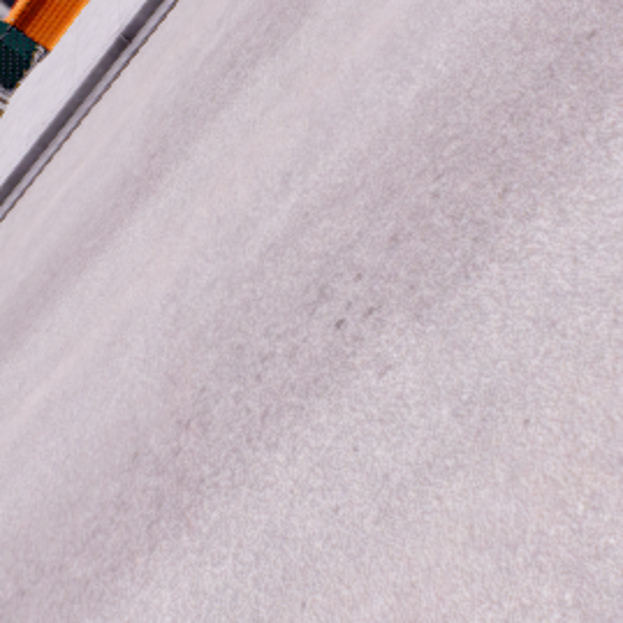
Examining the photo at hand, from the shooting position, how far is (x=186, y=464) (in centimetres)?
453

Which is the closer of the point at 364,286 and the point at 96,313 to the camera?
the point at 364,286

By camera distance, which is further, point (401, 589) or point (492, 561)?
point (401, 589)

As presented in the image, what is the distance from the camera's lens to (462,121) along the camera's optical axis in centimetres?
404

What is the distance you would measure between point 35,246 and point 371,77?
5.81 meters

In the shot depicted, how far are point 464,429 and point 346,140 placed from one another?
2381mm

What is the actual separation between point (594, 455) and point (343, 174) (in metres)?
2.53

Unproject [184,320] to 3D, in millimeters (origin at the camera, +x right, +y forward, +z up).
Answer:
(-930, 5372, -38)

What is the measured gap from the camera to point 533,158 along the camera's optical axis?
11.6 ft

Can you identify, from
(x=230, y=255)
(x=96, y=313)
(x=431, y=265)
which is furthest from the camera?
(x=96, y=313)

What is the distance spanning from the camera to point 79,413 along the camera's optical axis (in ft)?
19.5

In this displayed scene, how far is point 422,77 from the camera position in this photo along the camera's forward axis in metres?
4.52

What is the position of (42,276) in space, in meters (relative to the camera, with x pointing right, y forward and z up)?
(-3.09, 8.38, 0.44)

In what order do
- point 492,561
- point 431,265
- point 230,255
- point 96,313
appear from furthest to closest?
point 96,313, point 230,255, point 431,265, point 492,561

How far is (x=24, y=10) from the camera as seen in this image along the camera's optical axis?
1373 centimetres

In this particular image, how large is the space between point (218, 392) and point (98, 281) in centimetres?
292

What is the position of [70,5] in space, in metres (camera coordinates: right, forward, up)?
(-4.83, 13.93, 6.14)

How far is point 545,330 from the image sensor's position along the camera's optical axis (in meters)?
3.07

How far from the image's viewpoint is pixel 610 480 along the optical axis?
8.63 feet

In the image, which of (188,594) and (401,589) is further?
(188,594)

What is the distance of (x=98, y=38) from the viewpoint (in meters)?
11.4

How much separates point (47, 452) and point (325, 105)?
11.6 ft

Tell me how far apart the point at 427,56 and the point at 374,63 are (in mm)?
557
